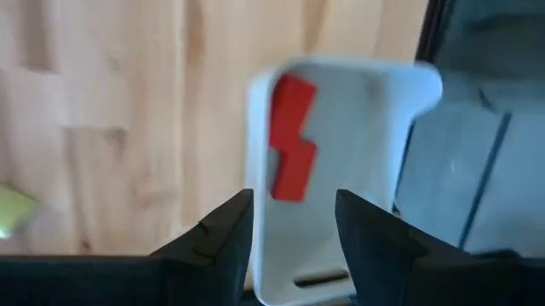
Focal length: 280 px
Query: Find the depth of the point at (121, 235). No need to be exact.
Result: 25 centimetres.
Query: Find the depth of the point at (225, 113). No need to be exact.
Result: 24 centimetres.
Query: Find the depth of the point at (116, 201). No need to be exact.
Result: 24 centimetres.
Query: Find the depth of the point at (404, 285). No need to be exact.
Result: 6 centimetres.
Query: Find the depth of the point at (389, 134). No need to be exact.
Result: 25 centimetres.
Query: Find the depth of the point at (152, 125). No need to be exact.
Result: 23 centimetres.
